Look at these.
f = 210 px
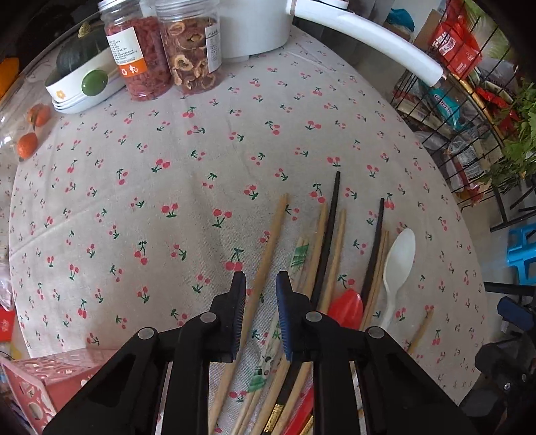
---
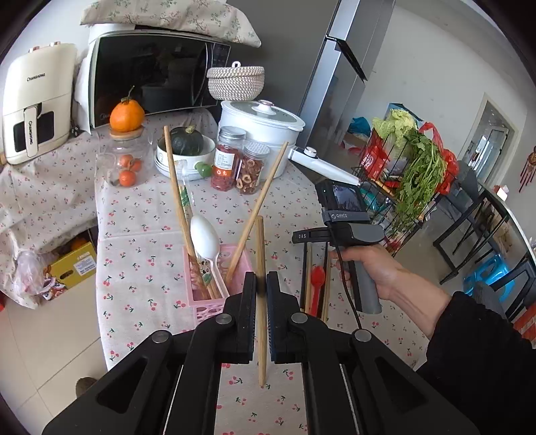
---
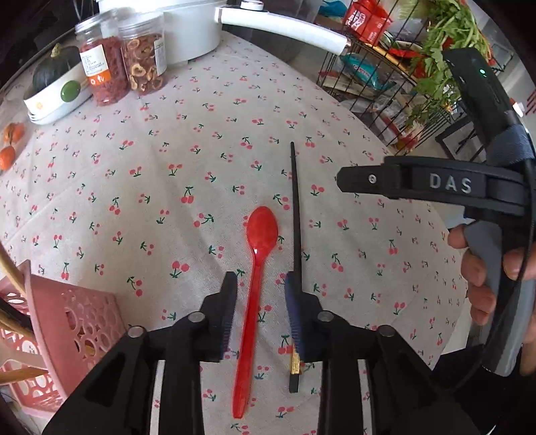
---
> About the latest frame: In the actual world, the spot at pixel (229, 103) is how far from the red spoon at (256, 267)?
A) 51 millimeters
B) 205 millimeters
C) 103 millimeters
B)
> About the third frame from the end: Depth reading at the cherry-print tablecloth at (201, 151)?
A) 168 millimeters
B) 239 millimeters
A)
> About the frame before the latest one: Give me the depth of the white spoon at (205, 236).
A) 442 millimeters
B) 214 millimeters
B)
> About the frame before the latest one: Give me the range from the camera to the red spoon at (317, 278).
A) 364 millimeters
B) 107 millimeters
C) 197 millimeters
A)
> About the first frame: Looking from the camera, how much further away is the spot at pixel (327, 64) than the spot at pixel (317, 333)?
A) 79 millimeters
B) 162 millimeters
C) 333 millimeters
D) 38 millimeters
B)
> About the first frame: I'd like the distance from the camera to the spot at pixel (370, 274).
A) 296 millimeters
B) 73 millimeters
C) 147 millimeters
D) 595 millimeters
C)
